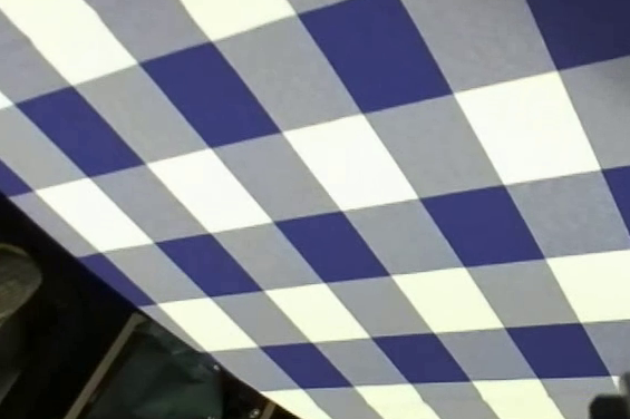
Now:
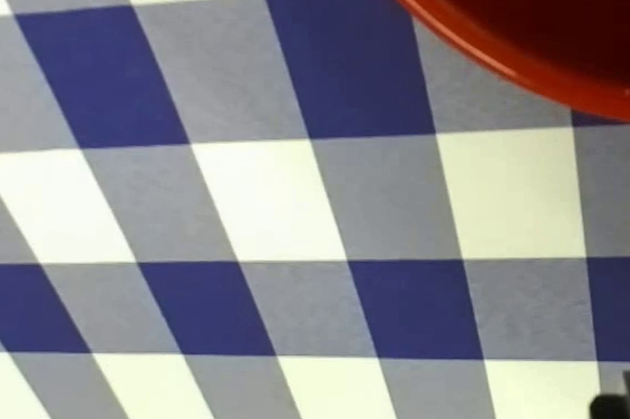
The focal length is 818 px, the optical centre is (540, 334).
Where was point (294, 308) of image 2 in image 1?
[557, 216]
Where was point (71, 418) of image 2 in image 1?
[380, 328]
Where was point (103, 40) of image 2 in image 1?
[371, 21]
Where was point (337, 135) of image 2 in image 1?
[581, 62]
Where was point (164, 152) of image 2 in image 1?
[430, 104]
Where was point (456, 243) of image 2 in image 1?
out of view
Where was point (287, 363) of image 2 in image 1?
[554, 263]
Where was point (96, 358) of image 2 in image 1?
[394, 279]
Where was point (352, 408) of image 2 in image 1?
[615, 293]
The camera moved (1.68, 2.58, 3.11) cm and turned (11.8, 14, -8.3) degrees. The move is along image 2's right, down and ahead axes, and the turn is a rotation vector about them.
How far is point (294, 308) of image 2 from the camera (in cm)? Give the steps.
In image 1: (557, 216)
Lens distortion: small
With the camera's turn undone = (557, 216) rotated by (-11.8, -14, 8.3) degrees = (360, 374)
Disparity in x = 360 - 294 = 66 px
Pixels from centre = 360 - 540 = -180 px
Depth = (focal length · move right - pixels from centre · move ahead) / disparity = (818 · 1.68 - (-180) · 3.11) / 66 = (1374.24 - (-559.8)) / 66 = 1934.04 / 66 = 29.3 cm
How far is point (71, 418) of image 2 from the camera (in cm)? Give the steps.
In image 1: (380, 328)
Lens distortion: small
With the camera's turn undone = (380, 328) rotated by (-11.8, -14, 8.3) degrees = (142, 464)
Disparity in x = 142 - 71 = 71 px
Pixels from centre = 142 - 540 = -398 px
Depth = (focal length · move right - pixels from centre · move ahead) / disparity = (818 · 1.68 - (-398) · 3.11) / 71 = (1374.24 - (-1237.78)) / 71 = 2612.02 / 71 = 36.8 cm
